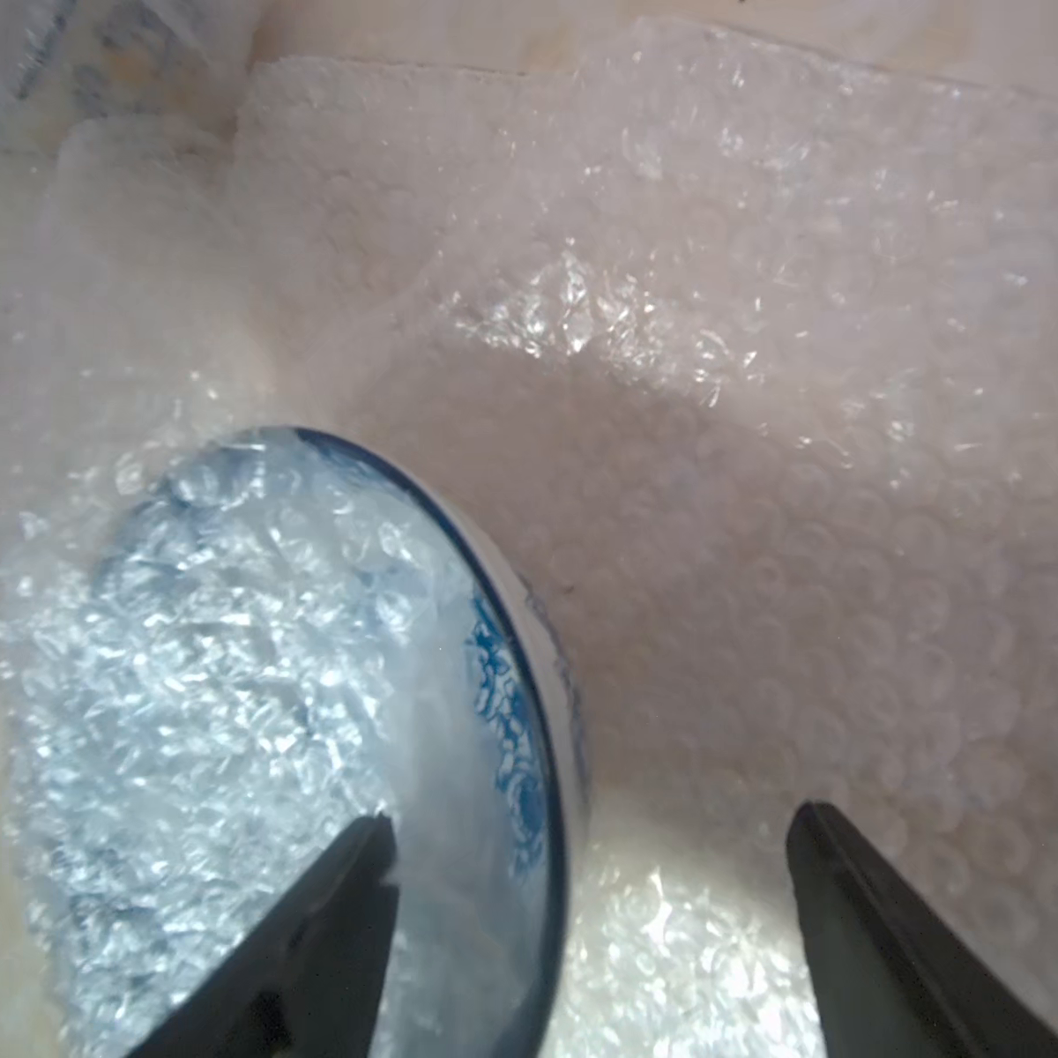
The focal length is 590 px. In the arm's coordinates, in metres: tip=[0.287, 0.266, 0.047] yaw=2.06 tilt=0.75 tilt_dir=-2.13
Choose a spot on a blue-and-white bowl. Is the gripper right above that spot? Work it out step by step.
Blue-and-white bowl: pixel (502, 695)
Where the gripper would land: (601, 853)
Gap right in the image ≈ -0.007 m
Gap up in the image ≈ 0.024 m
Image right, in the arm's axes = (cos(yaw), sin(yaw)) = (cos(2.06), sin(2.06)) = (-0.470, 0.883)
Image up, in the arm's axes = (-sin(yaw), cos(yaw)) = (-0.883, -0.470)
Move = gap right · image right + gap up · image up = -0.007 · (-0.470, 0.883) + 0.024 · (-0.883, -0.470) = (-0.018, -0.017) m
Target = tip + move = (0.287, 0.266) + (-0.018, -0.017) = (0.269, 0.249) m
Distance to move = √((-0.018)² + (-0.017)²) = 0.025 m
Lined up (within 0.02 m)? 0.025 ≥ 0.02, so no
